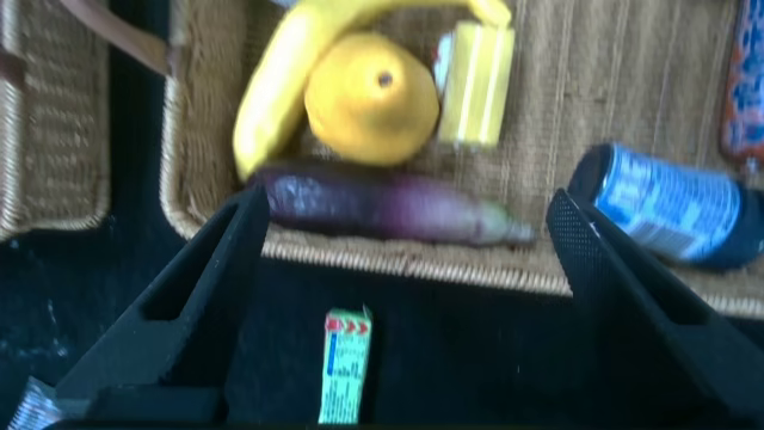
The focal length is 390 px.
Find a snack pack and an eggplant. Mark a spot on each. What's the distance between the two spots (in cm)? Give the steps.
Snack pack: pixel (344, 363), depth ~ 24.9 cm
Eggplant: pixel (382, 204), depth ~ 21.1 cm
Difference in the image plane ~ 10.3 cm
Depth difference = 24.9 - 21.1 = 3.8 cm
Distance = sqrt(difference in the image plane**2 + depth difference**2) = sqrt(10.3**2 + 3.8**2) = 11.0 cm
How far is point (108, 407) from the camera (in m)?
0.061
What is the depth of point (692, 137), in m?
0.226
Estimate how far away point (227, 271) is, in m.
0.093
